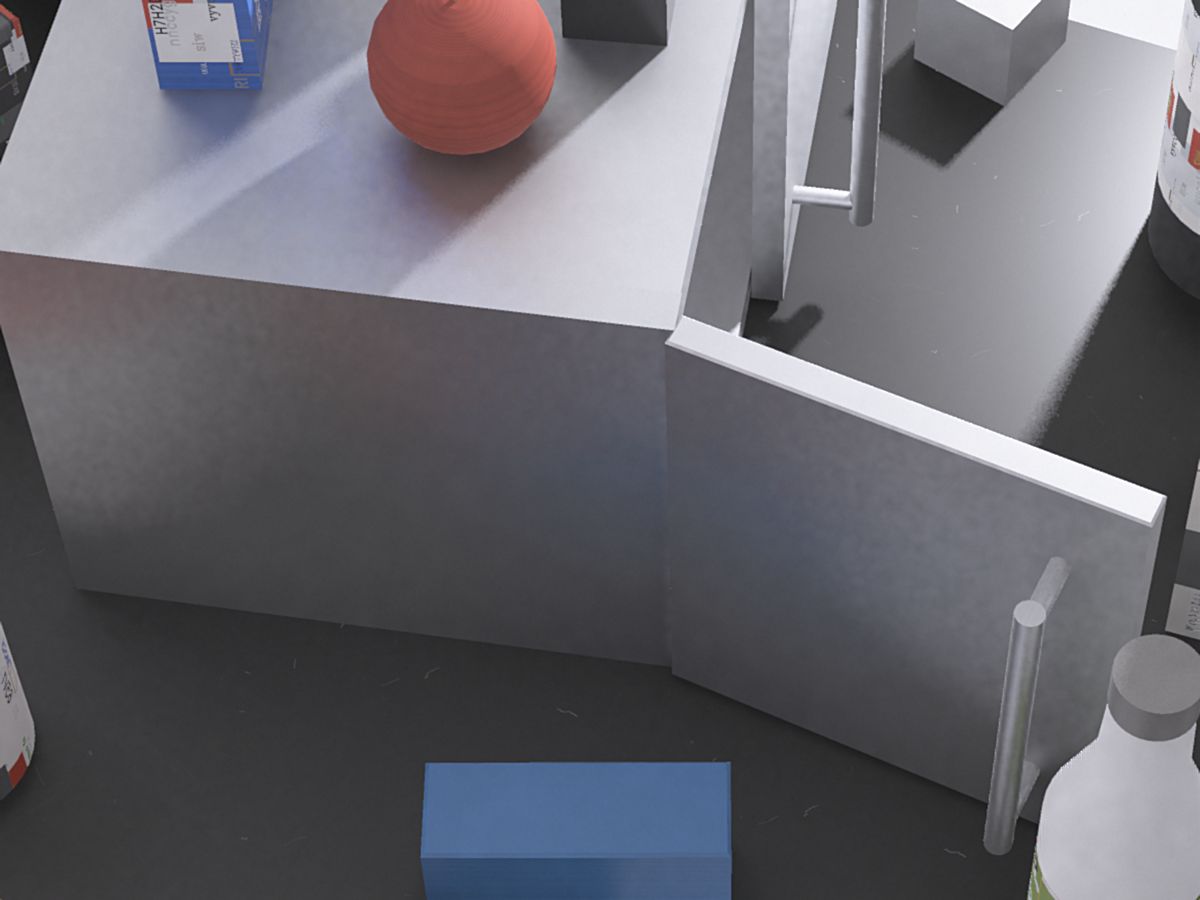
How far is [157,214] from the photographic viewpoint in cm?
117.5

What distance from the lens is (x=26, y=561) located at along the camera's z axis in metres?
1.35

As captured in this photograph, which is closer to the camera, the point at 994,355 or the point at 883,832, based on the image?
the point at 883,832

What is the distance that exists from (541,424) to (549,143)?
104mm

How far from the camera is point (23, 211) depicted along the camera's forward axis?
1.18 meters

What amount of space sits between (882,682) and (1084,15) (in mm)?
1335

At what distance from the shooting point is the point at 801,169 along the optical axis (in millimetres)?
1435

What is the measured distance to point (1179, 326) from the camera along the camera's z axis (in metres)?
1.41

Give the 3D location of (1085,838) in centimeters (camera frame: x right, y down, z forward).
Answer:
(16.3, 13.1, 108.7)

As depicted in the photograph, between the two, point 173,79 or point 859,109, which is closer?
point 173,79

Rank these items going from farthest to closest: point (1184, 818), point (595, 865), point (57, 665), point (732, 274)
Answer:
point (732, 274)
point (57, 665)
point (595, 865)
point (1184, 818)

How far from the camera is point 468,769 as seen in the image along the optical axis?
47.95 inches

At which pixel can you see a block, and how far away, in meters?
[577, 831], 1.201 meters

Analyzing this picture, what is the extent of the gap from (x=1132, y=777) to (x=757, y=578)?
20.9 centimetres

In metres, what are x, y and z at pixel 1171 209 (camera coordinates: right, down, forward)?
(0.247, -0.104, 1.397)

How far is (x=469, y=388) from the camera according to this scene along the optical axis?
1.18m

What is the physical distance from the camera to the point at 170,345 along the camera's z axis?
1.20 meters

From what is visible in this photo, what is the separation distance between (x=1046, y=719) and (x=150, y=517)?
365 mm
